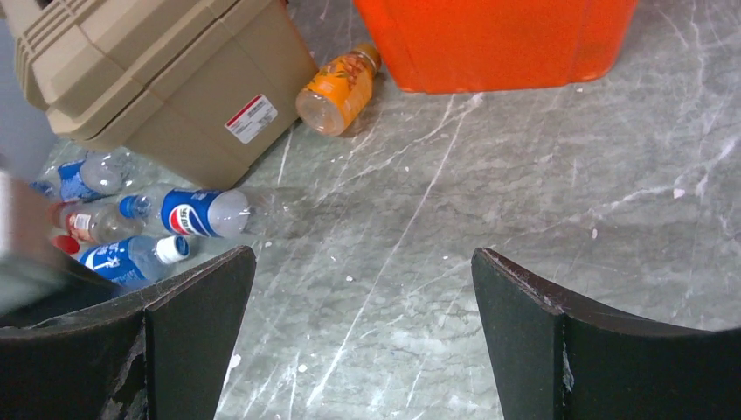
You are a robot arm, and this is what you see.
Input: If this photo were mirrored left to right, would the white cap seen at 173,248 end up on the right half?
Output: yes
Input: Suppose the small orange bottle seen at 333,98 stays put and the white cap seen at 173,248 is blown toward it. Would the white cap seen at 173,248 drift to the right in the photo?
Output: yes
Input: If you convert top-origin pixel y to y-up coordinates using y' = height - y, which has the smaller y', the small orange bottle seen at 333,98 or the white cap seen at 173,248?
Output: the white cap
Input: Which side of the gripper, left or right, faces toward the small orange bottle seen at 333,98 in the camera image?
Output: left
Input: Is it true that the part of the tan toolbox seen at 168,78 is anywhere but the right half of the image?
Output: yes
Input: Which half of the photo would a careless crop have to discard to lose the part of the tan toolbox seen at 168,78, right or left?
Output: left
